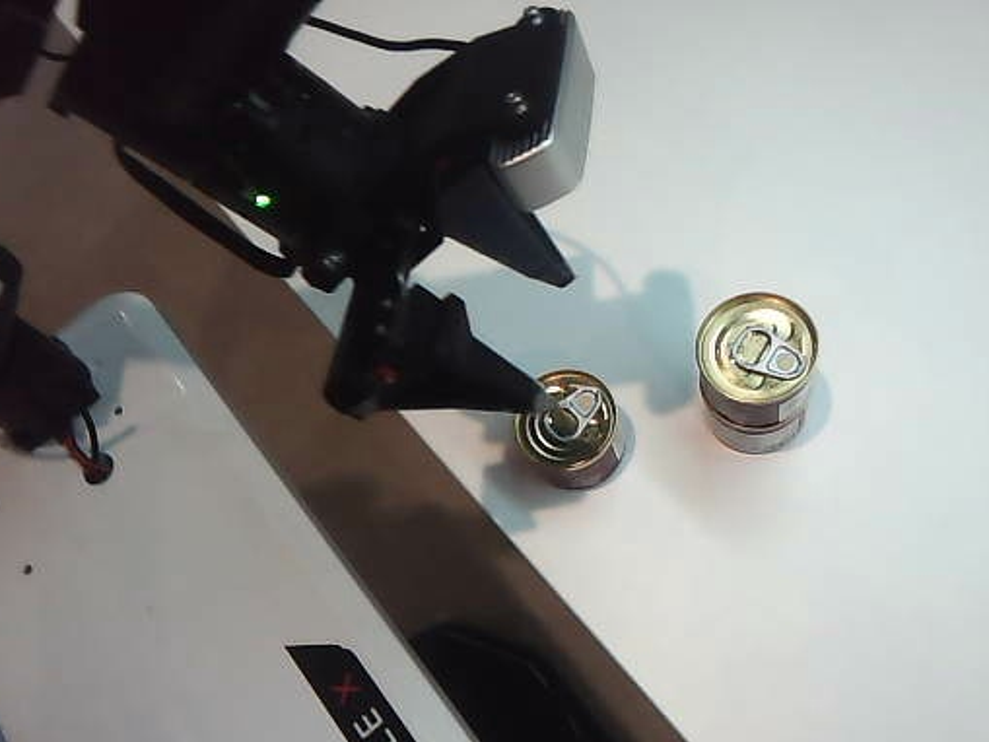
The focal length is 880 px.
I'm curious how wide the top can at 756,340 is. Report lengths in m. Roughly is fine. 0.05m.
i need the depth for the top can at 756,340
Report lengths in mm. 398mm.
